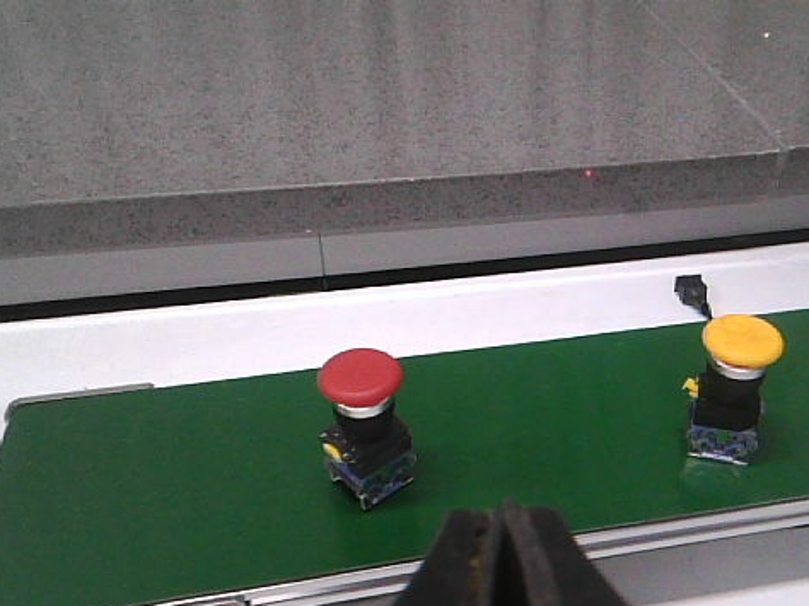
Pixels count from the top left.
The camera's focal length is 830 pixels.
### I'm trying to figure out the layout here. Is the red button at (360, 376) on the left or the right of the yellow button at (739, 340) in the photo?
left

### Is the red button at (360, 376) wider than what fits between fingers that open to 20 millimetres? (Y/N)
Y.

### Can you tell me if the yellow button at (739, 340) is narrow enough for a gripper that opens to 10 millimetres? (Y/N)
N.

